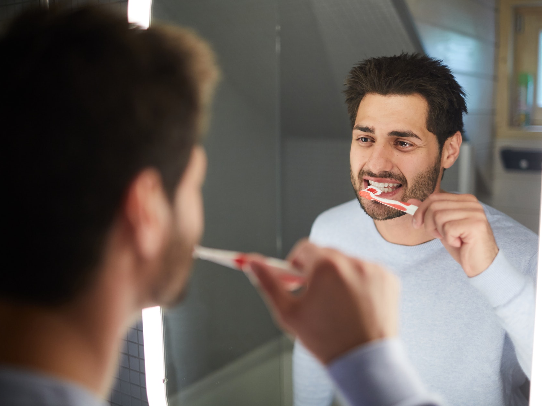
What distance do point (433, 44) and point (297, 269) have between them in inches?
17.9

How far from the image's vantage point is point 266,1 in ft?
3.77

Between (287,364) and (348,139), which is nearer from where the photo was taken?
(348,139)

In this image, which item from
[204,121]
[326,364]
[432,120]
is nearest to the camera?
[326,364]

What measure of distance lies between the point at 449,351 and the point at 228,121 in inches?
28.5

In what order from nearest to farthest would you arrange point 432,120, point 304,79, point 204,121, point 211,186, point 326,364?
1. point 326,364
2. point 204,121
3. point 432,120
4. point 304,79
5. point 211,186

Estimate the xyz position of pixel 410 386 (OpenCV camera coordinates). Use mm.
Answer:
(150, 197, 536)

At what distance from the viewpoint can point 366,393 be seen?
538mm

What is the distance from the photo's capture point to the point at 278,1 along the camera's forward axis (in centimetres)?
113

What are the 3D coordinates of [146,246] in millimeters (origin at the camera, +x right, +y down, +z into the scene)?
(-144, 50, 581)

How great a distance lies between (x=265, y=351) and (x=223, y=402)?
26cm

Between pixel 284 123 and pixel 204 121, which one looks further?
pixel 284 123

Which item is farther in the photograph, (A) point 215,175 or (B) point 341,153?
(A) point 215,175

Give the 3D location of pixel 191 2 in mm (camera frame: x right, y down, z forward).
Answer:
(-195, -491, 1224)

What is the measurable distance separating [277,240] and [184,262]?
22.1 inches

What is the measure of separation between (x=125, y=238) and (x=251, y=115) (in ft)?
2.34

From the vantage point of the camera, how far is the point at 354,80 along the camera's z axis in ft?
3.12

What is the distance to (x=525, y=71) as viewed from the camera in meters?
0.80

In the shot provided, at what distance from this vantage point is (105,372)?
0.57 metres

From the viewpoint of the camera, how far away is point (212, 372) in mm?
1383

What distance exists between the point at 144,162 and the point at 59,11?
0.64 feet

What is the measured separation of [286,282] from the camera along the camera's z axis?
2.38 ft

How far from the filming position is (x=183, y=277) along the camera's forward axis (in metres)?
0.66
